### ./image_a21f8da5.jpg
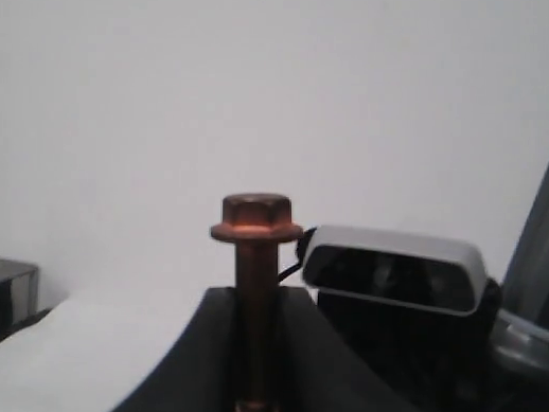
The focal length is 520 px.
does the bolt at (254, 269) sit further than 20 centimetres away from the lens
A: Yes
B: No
B
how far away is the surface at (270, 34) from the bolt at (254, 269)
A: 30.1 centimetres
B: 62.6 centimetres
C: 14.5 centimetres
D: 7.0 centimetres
B
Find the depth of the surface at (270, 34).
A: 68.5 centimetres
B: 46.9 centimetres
A
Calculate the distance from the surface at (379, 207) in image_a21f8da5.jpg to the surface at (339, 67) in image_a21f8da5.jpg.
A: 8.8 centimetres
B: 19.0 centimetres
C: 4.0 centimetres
B
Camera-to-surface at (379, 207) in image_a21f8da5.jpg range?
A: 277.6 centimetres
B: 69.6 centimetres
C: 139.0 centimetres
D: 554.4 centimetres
B
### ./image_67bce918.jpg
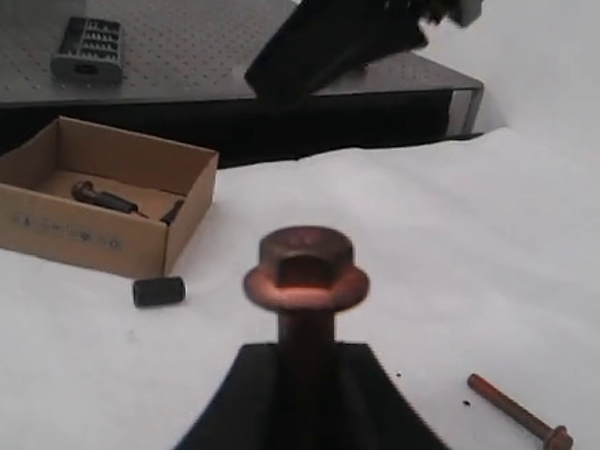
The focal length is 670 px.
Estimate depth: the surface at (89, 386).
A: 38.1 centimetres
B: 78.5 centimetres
A
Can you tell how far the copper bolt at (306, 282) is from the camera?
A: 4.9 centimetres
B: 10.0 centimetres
B
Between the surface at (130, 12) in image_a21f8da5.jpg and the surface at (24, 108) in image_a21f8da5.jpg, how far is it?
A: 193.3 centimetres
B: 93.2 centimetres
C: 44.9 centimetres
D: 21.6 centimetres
D
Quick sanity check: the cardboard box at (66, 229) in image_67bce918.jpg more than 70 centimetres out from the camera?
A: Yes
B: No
B
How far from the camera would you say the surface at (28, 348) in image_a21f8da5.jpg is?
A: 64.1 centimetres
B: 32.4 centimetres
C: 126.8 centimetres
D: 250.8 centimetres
A
